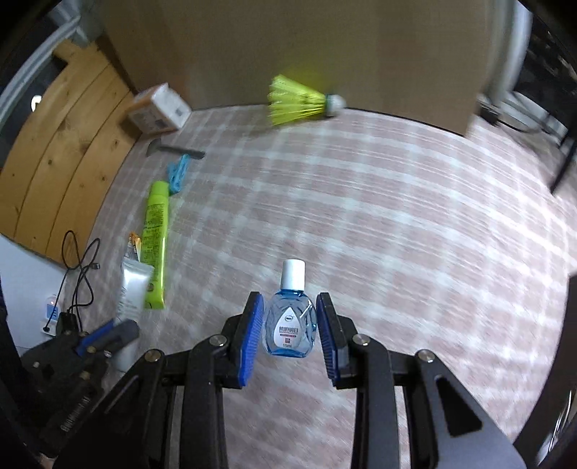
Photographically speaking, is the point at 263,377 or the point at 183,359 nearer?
the point at 183,359

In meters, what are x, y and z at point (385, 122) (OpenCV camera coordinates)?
(0.101, -0.123, 0.197)

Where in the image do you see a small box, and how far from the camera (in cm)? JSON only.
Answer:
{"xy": [158, 108], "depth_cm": 25.1}

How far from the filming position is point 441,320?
0.435 ft

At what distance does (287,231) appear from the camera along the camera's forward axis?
7.43 inches

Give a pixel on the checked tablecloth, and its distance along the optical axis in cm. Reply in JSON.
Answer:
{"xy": [396, 235], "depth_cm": 16.3}

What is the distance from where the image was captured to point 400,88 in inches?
6.49

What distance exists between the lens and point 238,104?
0.874 feet

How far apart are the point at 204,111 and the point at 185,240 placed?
8.43 inches

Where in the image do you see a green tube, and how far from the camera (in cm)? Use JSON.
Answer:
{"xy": [155, 248], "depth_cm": 21.4}

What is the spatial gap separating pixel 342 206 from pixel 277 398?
6.63 inches

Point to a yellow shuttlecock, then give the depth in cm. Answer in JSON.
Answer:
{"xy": [299, 101], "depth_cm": 20.0}

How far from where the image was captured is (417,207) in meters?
0.164

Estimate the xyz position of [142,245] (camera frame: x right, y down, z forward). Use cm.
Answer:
(-17.1, 0.7, 21.9)

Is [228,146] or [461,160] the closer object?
[461,160]

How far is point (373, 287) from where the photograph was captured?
0.512 feet

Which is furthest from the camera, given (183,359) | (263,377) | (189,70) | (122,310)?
(189,70)

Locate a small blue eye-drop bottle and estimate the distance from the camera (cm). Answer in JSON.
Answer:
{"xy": [290, 320], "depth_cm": 11.7}

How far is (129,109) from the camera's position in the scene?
25.3 cm

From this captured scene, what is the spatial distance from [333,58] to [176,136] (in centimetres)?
25.0

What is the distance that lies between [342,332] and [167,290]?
0.193m

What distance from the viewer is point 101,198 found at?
1.000 ft
